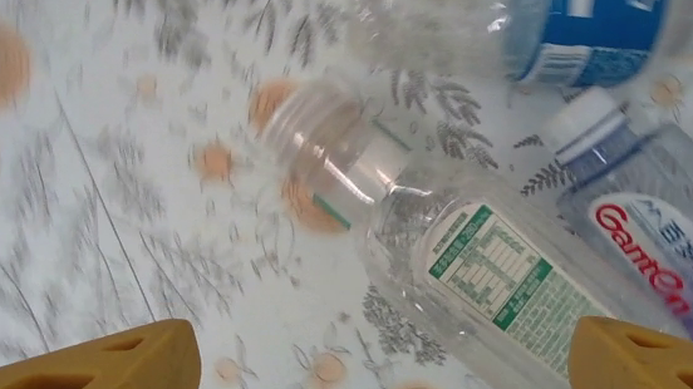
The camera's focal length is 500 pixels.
If the image were cropped to keep only x >= width / 2, would the blue-labelled bottle near column 551, row 4 be cut out? Answer: No.
In a vertically flipped version of this photo, is the blue-labelled bottle near column 551, row 4 on the right or left? Answer: Right.
